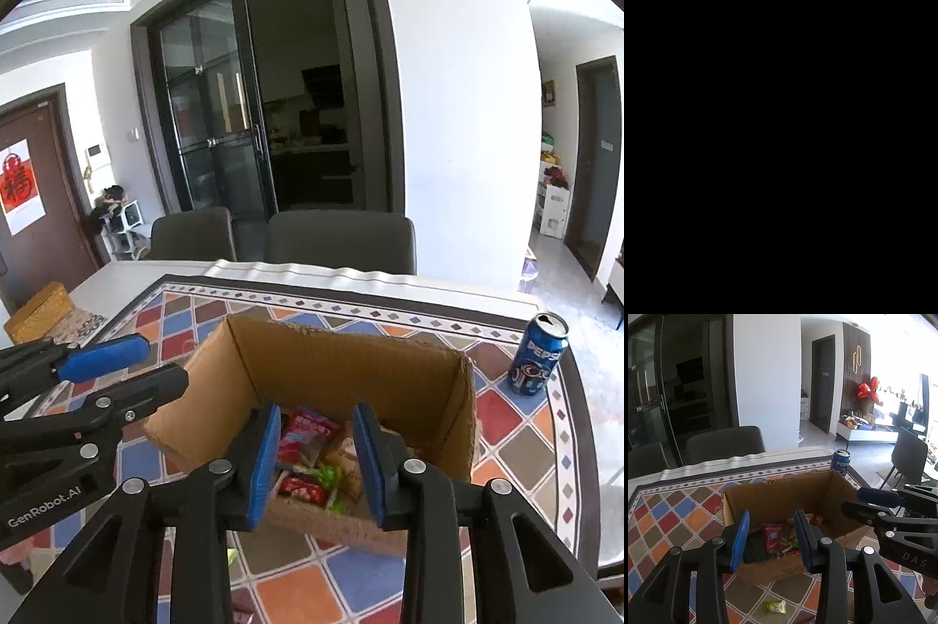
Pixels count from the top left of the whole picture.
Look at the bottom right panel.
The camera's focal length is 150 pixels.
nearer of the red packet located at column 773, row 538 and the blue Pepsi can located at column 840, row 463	The red packet
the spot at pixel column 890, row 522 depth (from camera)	7.9 cm
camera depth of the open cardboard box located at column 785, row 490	28.7 cm
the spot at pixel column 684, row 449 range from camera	221.8 cm
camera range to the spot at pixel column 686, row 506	37.9 cm
